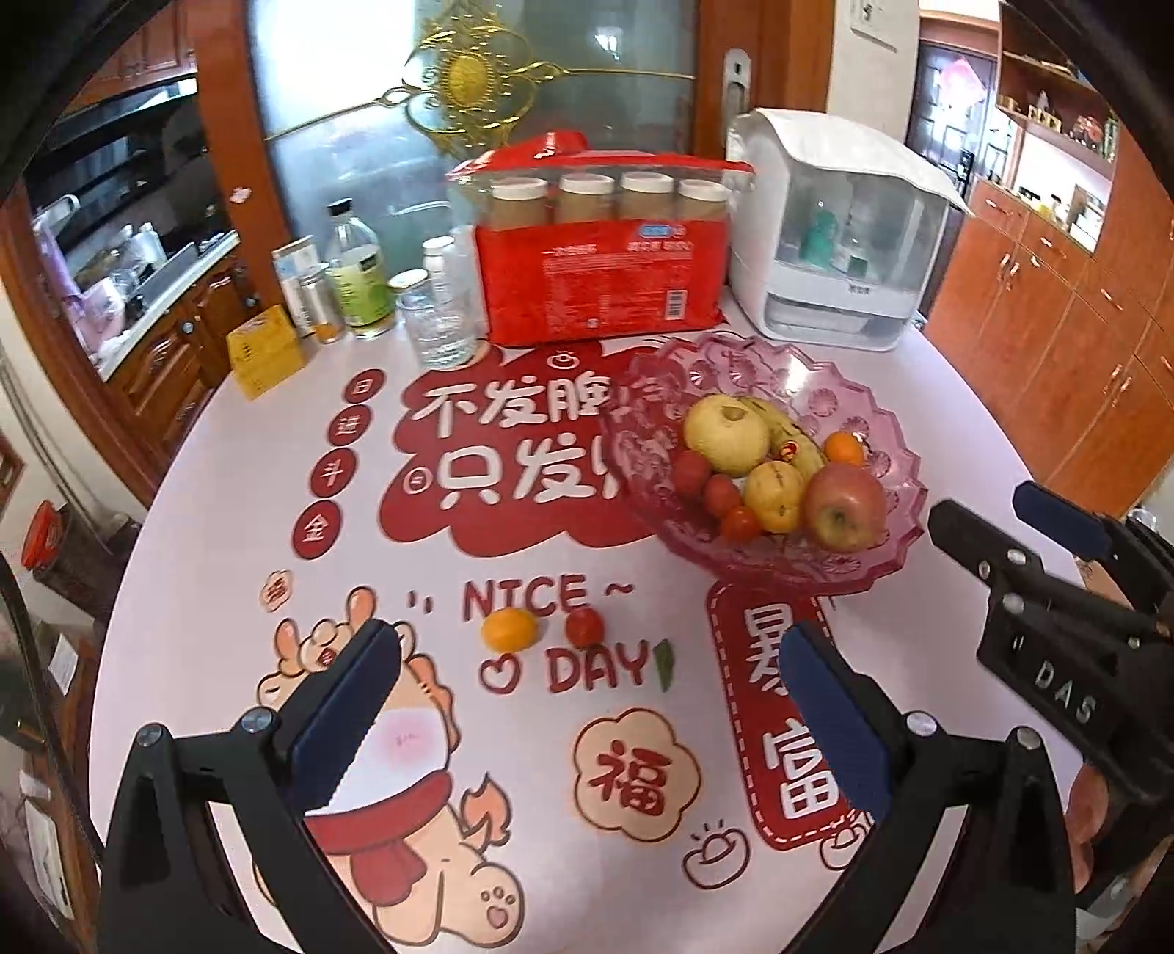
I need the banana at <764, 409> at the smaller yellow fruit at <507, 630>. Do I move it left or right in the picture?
Left.
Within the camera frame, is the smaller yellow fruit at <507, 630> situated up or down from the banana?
Down.
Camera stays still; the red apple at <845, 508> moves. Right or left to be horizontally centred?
Left.
